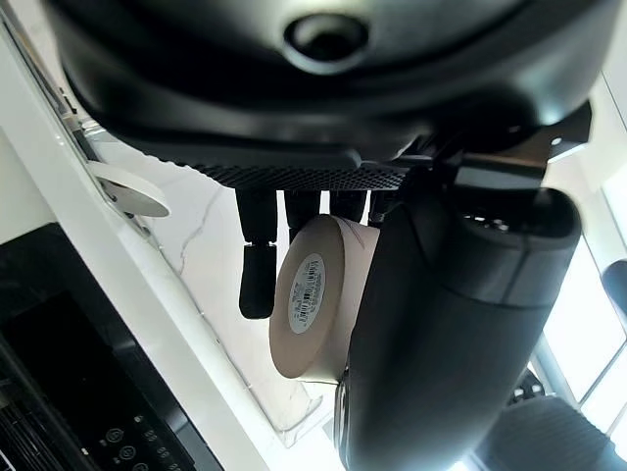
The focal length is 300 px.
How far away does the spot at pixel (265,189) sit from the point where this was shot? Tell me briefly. 13.0 cm from the camera.
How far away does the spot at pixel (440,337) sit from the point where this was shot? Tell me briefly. 6.0 cm from the camera.
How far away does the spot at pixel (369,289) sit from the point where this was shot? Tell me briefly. 7.4 cm from the camera.
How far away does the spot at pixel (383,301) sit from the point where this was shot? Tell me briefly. 6.8 cm from the camera.
